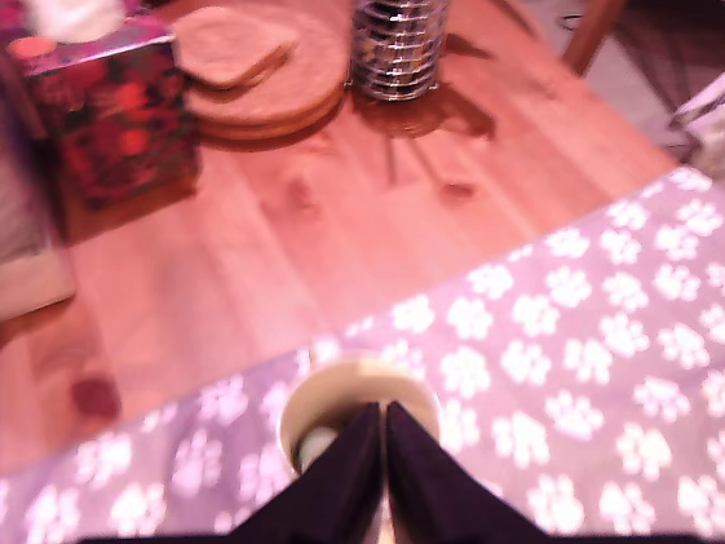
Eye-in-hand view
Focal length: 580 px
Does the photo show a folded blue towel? No.
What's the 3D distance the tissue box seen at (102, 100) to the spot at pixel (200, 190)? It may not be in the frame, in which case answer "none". The distance is about 0.107 m.
